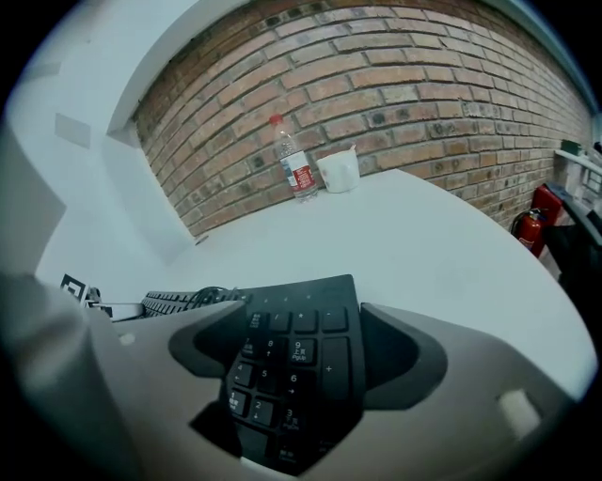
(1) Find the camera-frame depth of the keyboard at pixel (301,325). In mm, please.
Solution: ~87 mm
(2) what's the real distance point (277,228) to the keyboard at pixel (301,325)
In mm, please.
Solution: ~232 mm
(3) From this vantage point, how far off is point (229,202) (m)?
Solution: ~0.490 m
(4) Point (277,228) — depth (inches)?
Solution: ~11.8 in
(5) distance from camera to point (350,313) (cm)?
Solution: ~8.6 cm
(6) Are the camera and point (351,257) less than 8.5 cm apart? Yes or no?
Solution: No
